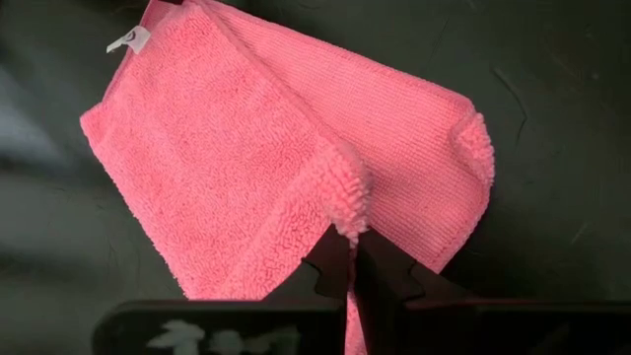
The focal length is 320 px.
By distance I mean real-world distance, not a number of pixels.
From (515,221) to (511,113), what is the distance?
0.048 meters

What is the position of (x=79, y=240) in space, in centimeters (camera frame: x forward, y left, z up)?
(27.2, 20.4, -5.2)

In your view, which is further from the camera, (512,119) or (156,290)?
(156,290)

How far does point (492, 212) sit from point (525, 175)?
0.069 feet

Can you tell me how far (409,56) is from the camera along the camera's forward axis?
16.8cm

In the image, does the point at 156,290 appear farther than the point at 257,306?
Yes

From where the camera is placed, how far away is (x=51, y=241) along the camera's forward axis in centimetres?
29.0

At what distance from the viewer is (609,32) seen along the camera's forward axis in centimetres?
13.2

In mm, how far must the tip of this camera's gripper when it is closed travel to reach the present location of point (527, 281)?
84

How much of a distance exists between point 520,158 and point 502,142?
10 mm

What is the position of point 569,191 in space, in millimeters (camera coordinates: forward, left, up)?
(130, -104, -5)

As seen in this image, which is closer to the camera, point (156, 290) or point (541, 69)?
point (541, 69)

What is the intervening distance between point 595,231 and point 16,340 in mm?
434

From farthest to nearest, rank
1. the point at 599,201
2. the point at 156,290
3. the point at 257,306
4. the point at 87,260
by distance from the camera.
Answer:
the point at 87,260, the point at 156,290, the point at 599,201, the point at 257,306

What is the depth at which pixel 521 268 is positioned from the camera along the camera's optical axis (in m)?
0.133

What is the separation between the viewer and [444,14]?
163mm

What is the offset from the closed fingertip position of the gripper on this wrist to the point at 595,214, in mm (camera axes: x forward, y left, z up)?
(16, -99, 5)

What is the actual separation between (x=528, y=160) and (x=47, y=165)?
0.397 metres

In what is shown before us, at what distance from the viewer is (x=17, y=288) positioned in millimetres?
301

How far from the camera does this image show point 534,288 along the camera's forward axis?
0.426ft

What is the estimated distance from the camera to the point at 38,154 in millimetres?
316

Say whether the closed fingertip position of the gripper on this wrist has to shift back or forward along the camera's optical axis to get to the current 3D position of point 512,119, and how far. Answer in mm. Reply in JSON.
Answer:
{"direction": "forward", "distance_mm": 34}

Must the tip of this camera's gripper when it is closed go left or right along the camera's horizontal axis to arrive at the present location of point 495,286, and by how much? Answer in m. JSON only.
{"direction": "right", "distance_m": 0.066}

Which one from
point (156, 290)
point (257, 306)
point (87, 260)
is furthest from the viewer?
point (87, 260)

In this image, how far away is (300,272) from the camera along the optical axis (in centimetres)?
6.8

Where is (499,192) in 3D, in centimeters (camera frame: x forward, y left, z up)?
(14.1, -8.1, -0.6)

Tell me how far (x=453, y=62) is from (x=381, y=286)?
13.2 cm
